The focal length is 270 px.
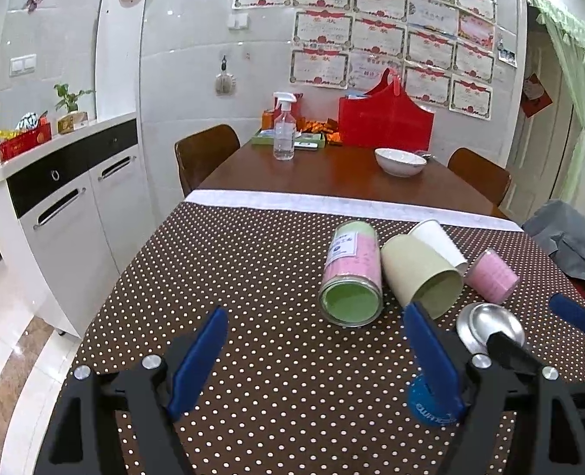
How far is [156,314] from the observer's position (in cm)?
27.9

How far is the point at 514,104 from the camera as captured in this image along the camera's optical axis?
992 mm

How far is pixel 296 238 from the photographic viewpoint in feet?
1.421

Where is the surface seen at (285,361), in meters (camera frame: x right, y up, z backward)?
(-0.008, -0.122, -0.245)

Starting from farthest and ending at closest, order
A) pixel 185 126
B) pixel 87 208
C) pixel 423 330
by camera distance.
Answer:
pixel 185 126 → pixel 87 208 → pixel 423 330

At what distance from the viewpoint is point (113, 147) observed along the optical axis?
1052 mm

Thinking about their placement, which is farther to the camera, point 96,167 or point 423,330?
point 96,167

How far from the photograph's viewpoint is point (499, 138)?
1.123 m

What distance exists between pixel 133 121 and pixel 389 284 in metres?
1.480

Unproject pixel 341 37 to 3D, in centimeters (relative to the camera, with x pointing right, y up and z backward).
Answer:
(20.8, 93.1, -97.3)

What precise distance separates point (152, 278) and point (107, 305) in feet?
0.253

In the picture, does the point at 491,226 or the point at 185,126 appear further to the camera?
the point at 185,126

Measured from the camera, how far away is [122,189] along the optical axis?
1.190 metres

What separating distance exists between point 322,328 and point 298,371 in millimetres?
59

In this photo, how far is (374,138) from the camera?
104.1cm

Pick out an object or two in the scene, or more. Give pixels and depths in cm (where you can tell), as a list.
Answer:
- white cabinet [65, 197]
- cup [489, 326]: 14.0 cm

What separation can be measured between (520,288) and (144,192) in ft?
5.601

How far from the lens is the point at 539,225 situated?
1.967 ft
